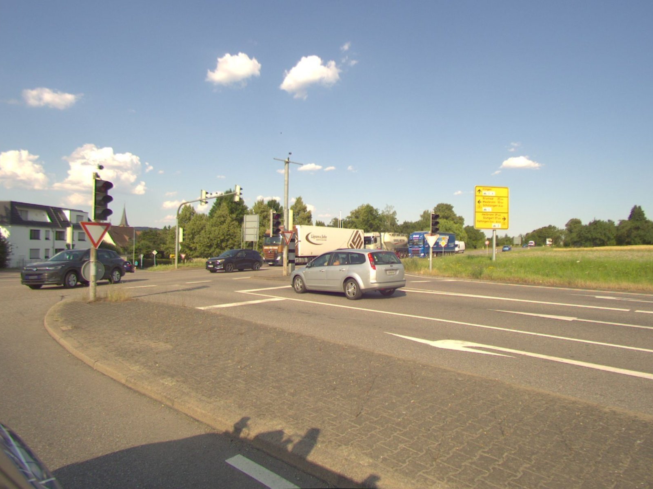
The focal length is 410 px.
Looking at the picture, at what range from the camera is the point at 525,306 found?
33.8 feet

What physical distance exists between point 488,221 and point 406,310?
15932mm

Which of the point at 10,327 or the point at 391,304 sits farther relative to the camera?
the point at 391,304

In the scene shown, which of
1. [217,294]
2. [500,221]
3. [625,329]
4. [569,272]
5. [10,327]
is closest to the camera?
[625,329]

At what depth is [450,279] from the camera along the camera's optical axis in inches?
793

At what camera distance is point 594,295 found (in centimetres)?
1258

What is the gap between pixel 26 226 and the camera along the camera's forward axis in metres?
63.1

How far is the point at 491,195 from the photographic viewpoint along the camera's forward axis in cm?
2382

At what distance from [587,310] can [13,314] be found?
538 inches

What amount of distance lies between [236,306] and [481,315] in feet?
20.6

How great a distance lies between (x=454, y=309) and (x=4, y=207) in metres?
73.2

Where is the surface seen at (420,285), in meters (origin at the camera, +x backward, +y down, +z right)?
(-17.09, 1.68, 3.98)

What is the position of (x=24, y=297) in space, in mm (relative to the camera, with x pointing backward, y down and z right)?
(-14417, 1774, -10485)

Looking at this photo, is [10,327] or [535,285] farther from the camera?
[535,285]

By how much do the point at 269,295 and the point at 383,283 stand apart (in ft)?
14.8

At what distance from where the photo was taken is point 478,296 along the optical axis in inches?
490

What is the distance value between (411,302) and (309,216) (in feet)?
166

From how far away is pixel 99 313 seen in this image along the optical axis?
30.8 feet

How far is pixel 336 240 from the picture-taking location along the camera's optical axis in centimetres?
4664

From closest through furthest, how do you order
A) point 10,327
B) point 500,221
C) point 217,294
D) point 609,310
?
point 10,327
point 609,310
point 217,294
point 500,221

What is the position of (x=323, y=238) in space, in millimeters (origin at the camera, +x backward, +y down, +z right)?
(-44344, -589, -359)

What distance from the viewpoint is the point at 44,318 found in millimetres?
8898
